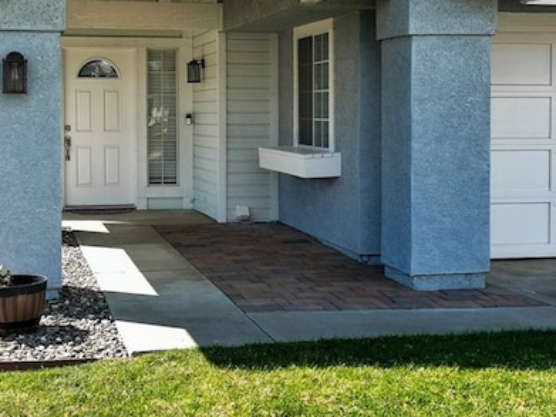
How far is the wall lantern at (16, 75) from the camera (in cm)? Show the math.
Opposite edges: (14, 51), (14, 94)
Actual size ≈ 32.2 cm
Size in the image = 94 - 51 = 43 px
Focal length ≈ 890 px
Distance = focal length · actual size / size in the image = 890 · 32.2 / 43 = 666.5 cm
